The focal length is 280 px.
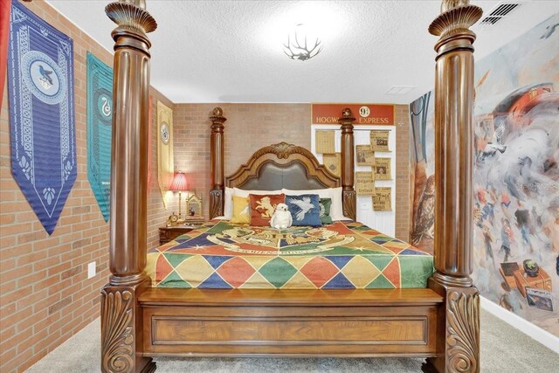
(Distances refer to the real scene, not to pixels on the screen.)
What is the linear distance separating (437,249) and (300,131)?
3.08 m

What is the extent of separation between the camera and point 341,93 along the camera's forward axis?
394 centimetres

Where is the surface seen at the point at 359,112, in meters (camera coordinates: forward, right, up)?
(4.41, 1.24, 1.16)

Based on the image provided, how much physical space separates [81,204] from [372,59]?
3.09 m

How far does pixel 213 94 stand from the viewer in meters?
4.00

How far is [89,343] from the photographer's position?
2.18 m

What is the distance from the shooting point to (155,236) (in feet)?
12.6

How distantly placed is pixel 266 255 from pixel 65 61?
220 centimetres

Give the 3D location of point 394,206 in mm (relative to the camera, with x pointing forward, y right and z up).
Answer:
(4480, 1818, -318)

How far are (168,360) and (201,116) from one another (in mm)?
3352

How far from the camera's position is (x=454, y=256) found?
1506 mm

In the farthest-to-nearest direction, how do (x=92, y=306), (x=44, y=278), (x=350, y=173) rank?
(x=350, y=173) > (x=92, y=306) > (x=44, y=278)

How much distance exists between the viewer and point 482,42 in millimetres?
2670

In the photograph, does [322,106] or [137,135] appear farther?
[322,106]

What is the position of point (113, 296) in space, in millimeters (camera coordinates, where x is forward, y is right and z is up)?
(1453, -854, -565)

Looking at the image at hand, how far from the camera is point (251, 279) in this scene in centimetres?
171

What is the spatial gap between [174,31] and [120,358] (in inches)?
95.2

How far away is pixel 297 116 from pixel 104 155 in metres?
2.68

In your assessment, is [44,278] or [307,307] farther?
[44,278]

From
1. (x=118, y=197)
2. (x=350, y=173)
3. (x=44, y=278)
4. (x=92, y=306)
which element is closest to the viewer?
(x=118, y=197)

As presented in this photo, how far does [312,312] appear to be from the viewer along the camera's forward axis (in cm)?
158

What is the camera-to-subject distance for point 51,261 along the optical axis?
2074 mm
